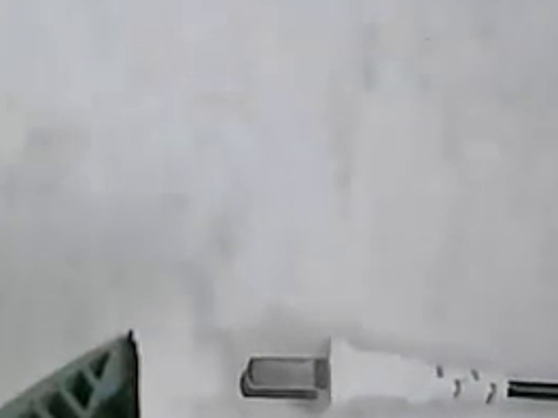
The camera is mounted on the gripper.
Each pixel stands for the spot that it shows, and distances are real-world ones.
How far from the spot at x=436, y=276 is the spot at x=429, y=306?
0.3in
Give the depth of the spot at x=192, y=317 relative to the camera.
8.2in
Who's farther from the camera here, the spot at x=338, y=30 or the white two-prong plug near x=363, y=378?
the spot at x=338, y=30
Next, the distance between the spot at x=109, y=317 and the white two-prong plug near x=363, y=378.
2.2in
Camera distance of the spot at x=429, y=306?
8.3in
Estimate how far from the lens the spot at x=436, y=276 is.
8.3in
